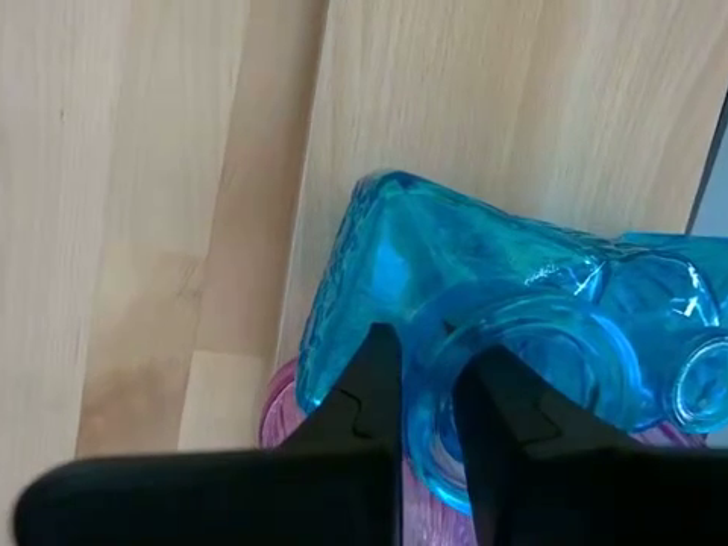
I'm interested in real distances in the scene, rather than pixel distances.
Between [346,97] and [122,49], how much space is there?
101 millimetres

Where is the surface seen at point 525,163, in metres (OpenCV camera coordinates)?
(0.072, -0.049, 0.220)

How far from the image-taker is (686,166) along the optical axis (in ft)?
0.789

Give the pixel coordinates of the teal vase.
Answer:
[493, 328]

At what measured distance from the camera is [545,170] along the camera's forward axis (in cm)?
22.3

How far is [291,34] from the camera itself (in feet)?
0.738

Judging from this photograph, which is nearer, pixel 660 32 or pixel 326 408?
pixel 326 408

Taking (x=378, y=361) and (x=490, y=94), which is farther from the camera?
(x=490, y=94)

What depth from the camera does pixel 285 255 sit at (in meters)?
0.246

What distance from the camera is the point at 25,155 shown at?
0.210m

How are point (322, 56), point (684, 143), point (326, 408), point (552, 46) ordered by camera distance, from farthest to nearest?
point (684, 143) → point (552, 46) → point (322, 56) → point (326, 408)

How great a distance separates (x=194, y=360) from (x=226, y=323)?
24mm

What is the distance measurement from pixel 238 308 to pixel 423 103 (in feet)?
0.428

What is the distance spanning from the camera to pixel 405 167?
0.678ft

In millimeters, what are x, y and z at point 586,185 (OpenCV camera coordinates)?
(104, -41, 230)

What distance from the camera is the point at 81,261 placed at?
0.224 m

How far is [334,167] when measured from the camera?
0.655 feet

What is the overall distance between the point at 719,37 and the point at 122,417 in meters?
0.341
